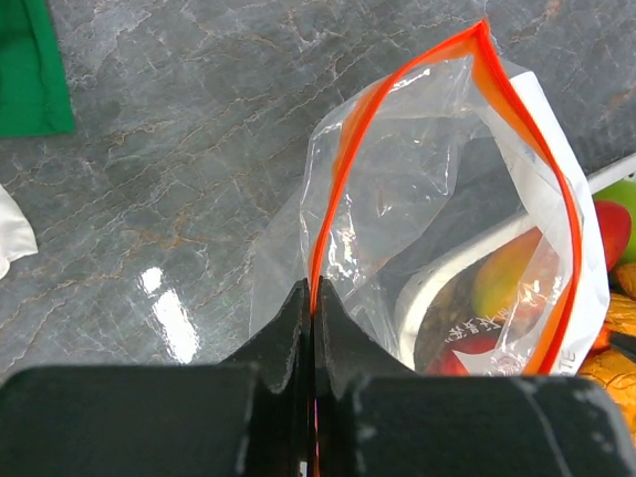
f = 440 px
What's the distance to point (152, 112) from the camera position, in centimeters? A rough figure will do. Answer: ~31 centimeters.
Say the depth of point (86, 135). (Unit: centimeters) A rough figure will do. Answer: ~31 centimeters.
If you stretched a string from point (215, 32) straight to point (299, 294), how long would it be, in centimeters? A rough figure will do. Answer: ~26 centimeters.
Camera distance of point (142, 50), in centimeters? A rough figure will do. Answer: ~31 centimeters.
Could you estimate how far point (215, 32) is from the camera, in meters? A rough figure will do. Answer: ~0.31 meters.
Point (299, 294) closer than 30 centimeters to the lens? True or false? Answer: True.
